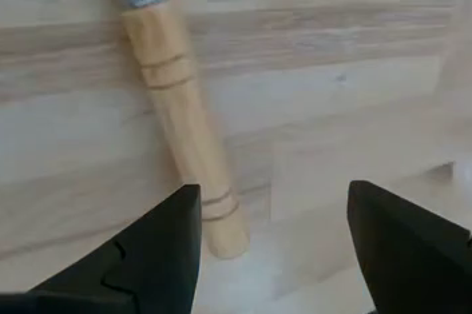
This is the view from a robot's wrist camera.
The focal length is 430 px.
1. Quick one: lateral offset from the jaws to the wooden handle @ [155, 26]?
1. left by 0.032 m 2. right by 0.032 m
1
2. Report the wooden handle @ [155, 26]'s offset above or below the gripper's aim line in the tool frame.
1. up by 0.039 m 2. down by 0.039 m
1
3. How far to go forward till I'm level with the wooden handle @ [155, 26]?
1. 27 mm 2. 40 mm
1
